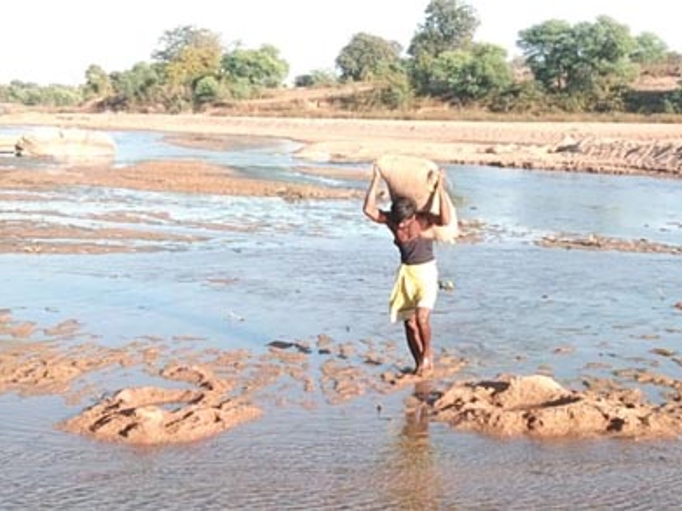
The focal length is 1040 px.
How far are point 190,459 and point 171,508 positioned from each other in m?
0.72

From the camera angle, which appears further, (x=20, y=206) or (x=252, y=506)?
(x=20, y=206)

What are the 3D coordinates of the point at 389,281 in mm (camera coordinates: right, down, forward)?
(567, 303, 12034)

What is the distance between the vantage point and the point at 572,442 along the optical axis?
20.3ft

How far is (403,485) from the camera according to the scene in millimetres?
5456

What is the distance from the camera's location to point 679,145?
35.2 metres

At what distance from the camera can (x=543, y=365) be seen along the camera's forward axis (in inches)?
320

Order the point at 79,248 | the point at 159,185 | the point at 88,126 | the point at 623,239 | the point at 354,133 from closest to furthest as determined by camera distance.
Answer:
1. the point at 79,248
2. the point at 623,239
3. the point at 159,185
4. the point at 354,133
5. the point at 88,126

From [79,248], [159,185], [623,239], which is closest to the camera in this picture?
[79,248]

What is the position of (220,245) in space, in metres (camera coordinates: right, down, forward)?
(-1.72, -0.15, 14.95)

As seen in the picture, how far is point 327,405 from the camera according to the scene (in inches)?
273

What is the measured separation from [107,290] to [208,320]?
183 cm

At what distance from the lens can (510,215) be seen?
2022 cm

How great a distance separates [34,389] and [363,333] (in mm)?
3029

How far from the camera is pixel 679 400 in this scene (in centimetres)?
707

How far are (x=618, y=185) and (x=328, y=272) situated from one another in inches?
688

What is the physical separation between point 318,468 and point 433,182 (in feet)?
8.93

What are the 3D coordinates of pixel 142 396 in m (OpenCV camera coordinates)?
(-1.32, 0.94, 6.94)

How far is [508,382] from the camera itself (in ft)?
23.0

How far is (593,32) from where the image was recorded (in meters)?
70.4

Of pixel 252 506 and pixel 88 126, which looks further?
pixel 88 126

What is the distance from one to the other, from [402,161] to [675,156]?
28186 mm

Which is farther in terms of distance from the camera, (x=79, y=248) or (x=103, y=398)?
(x=79, y=248)
